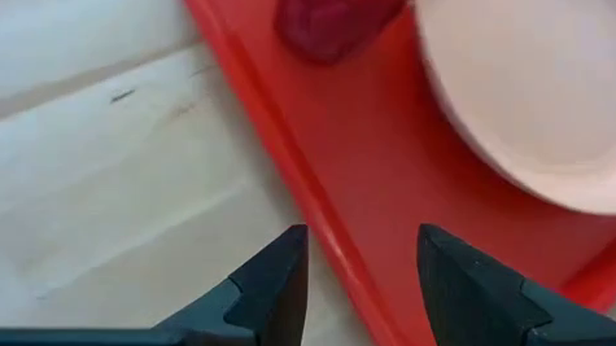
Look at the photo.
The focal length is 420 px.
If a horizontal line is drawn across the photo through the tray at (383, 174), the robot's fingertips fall below it.
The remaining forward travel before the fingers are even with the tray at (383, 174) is 14.9 cm.
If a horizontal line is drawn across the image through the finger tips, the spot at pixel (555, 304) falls below it.
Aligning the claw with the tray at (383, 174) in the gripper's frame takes 2.2 cm to the right and 3.5 cm down.
